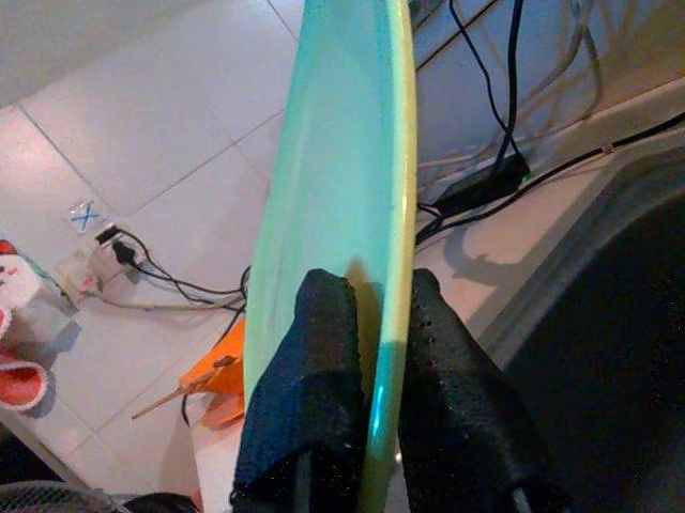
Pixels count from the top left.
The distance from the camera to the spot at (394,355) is 2.6 inches.
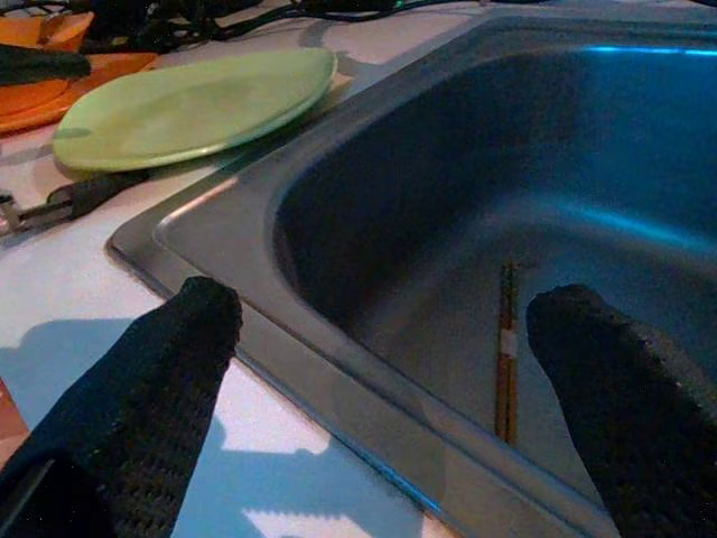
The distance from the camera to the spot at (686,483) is 2.4 inches.
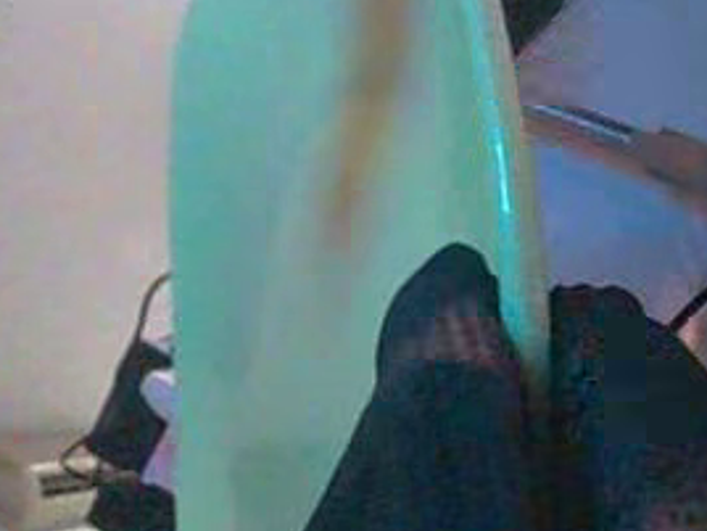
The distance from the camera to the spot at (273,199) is 8.4 inches.
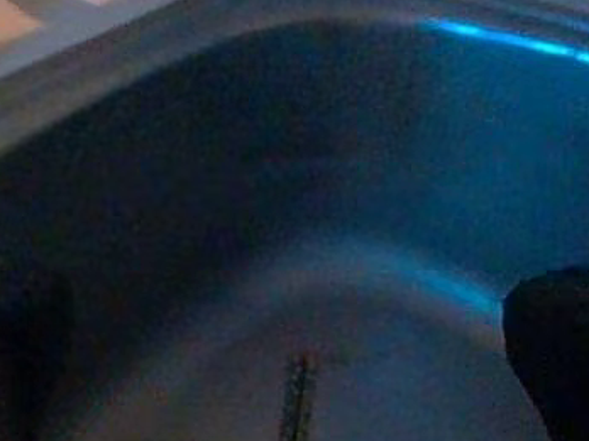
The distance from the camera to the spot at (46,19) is 13.6 inches.
